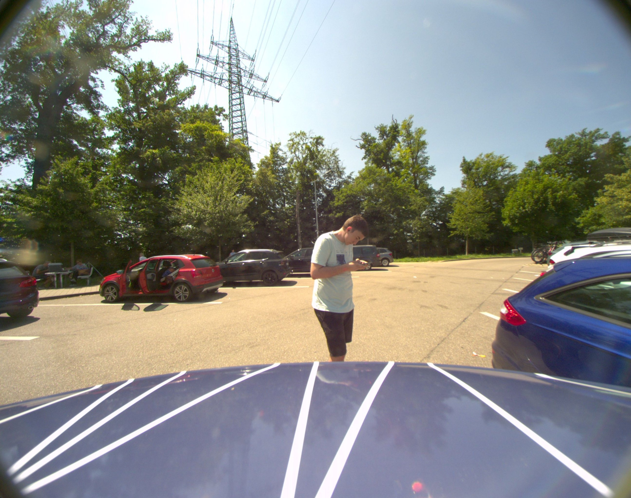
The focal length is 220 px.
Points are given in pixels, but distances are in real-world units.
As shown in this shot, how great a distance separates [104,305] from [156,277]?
1.86 meters

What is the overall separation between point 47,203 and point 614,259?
19.4 m

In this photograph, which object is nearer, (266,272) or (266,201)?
(266,272)

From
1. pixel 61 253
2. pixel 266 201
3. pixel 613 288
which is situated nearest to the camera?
pixel 613 288

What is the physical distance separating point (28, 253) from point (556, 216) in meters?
46.0

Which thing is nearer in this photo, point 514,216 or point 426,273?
point 426,273

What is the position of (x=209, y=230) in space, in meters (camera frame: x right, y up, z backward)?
(-8.06, 1.60, -16.73)

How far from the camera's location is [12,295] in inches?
204

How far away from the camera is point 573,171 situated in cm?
4607

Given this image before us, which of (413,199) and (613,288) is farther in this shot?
(413,199)

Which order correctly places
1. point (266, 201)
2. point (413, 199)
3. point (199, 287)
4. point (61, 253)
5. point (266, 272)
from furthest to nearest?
point (413, 199), point (266, 201), point (61, 253), point (266, 272), point (199, 287)

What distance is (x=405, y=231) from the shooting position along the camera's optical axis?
94.4ft

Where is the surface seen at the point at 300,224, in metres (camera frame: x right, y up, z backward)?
(-1.93, 3.18, -26.22)

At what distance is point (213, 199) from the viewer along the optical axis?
16477 millimetres

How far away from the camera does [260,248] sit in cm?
2311

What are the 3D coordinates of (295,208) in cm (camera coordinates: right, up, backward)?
(-270, 538, -2777)

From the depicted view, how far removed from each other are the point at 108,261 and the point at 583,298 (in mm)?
25594

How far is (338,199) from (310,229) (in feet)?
17.1

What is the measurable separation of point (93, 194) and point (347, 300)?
656 inches

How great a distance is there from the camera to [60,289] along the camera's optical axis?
32.4 feet

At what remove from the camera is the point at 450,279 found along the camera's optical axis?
10749 millimetres

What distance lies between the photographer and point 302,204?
1134 inches

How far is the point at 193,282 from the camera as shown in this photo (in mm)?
6825
